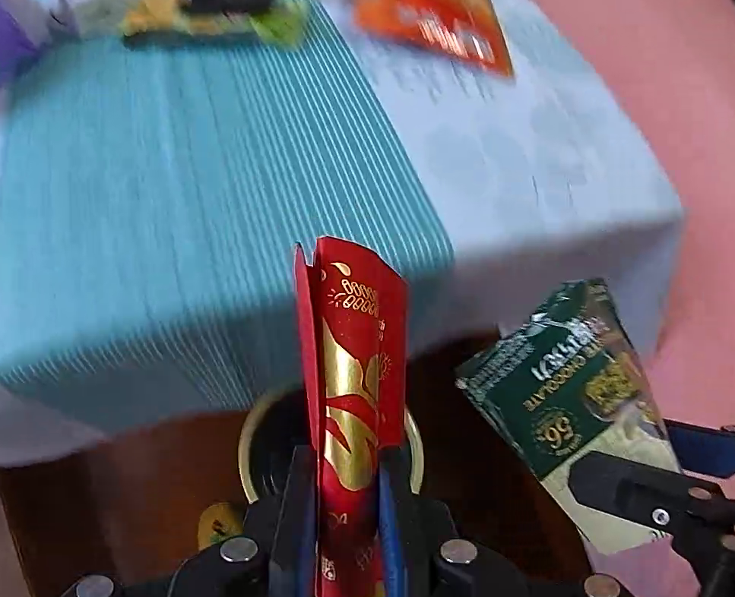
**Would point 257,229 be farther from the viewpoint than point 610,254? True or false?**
False.

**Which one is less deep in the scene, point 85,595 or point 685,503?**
point 85,595

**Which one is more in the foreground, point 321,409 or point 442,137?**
point 321,409

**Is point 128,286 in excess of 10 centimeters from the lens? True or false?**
True.

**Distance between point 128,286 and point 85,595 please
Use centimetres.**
17.9

